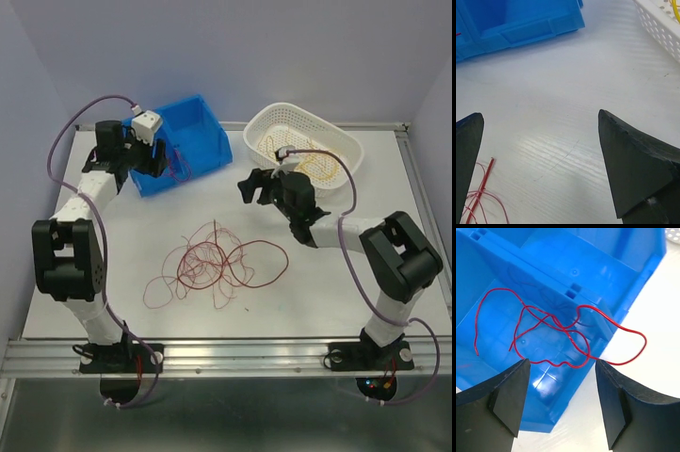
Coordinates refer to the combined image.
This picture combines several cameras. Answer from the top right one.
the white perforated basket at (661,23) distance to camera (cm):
19.1
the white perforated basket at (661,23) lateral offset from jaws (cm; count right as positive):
+10.3
